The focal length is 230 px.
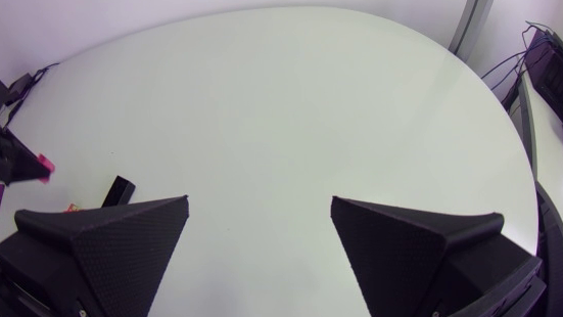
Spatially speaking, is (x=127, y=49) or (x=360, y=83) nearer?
(x=360, y=83)

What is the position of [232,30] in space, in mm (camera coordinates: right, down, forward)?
(-121, -325, 517)

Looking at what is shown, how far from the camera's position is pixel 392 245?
0.223 ft

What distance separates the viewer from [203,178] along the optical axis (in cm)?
32.0

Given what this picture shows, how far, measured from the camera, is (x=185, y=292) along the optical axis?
24.1 cm

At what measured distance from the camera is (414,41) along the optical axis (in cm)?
49.5

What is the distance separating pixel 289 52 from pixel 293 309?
1.509 ft

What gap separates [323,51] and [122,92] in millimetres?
465

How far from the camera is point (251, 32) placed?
1.665 ft

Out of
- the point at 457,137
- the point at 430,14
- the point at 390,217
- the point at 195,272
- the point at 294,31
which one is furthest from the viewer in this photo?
the point at 430,14

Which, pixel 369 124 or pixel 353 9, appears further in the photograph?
pixel 353 9

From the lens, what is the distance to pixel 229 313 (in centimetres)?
23.1

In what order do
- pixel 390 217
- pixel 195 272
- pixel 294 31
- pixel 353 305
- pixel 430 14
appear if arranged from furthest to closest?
1. pixel 430 14
2. pixel 294 31
3. pixel 195 272
4. pixel 353 305
5. pixel 390 217

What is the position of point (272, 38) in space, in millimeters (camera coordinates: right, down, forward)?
(-18, -277, 489)

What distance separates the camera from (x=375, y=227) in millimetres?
79

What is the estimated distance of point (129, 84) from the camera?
43.7 centimetres

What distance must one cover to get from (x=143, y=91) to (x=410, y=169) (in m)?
0.53

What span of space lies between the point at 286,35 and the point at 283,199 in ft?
1.29

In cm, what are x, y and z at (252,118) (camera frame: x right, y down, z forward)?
(-4.6, -6.5, 37.2)

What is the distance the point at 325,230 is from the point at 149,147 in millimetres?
305

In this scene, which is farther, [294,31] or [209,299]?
[294,31]

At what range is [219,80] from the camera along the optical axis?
0.42 meters

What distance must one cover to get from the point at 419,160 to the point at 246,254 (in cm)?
29.1
